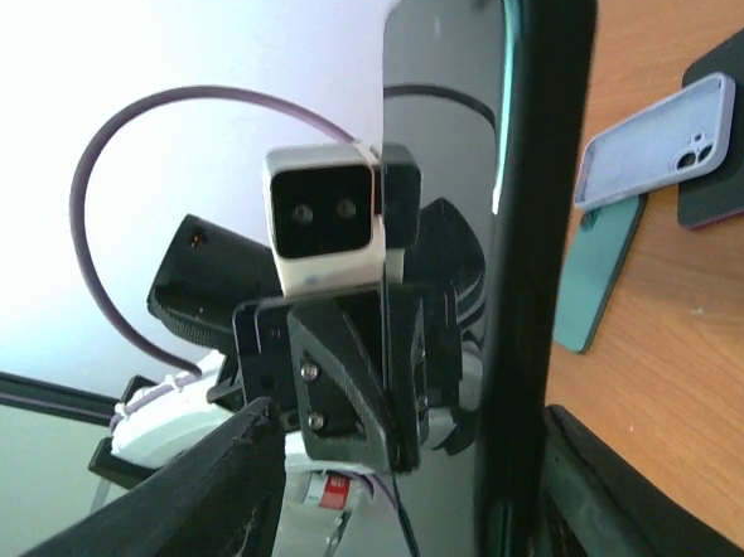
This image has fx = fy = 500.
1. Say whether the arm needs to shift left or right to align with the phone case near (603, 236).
Right
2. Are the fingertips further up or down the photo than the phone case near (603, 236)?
Down
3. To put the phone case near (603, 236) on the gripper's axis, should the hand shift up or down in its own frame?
Down
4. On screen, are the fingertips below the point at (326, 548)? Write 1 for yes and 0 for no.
0
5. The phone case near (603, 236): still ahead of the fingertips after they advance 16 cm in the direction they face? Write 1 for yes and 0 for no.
1
